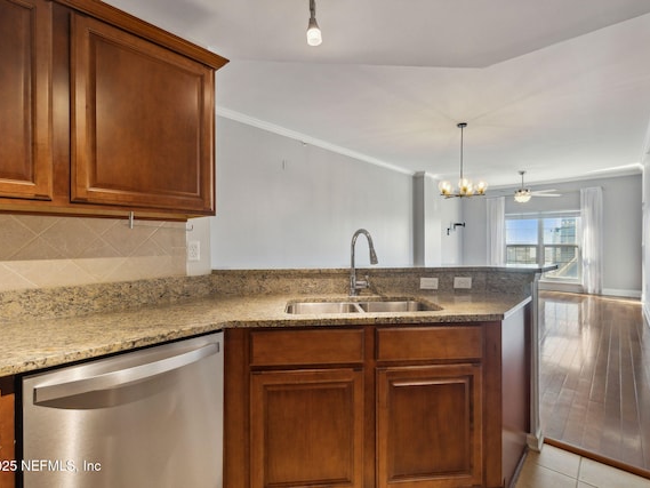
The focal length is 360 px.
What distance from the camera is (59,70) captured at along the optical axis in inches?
55.2

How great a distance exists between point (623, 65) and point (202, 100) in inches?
127

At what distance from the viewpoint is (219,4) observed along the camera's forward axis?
5.47 feet

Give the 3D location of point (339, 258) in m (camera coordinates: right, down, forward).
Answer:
(0.23, 0.22, 5.31)

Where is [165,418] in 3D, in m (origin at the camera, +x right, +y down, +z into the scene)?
(-0.59, 0.65, 1.36)

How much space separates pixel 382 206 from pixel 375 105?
2734mm

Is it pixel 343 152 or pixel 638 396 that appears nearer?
pixel 638 396

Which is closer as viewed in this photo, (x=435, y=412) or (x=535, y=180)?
(x=435, y=412)

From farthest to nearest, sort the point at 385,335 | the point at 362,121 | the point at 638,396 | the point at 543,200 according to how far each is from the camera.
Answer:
the point at 543,200 > the point at 362,121 > the point at 638,396 > the point at 385,335

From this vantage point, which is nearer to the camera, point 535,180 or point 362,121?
point 362,121

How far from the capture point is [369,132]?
4557 millimetres

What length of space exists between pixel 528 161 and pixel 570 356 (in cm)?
373

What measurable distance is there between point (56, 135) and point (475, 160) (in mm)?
6016

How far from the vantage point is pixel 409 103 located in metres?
3.61

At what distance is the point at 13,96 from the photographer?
1311 mm

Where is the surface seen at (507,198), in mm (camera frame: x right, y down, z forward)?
(4521, -1128, 8636)

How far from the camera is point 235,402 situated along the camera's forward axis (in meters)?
1.55

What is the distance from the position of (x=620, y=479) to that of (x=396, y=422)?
1.32m

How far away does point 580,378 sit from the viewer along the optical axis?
9.96 feet

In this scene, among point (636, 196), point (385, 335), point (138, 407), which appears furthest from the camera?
point (636, 196)

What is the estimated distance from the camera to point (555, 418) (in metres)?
2.41

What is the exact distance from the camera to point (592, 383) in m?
2.93

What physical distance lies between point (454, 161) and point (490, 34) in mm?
4551
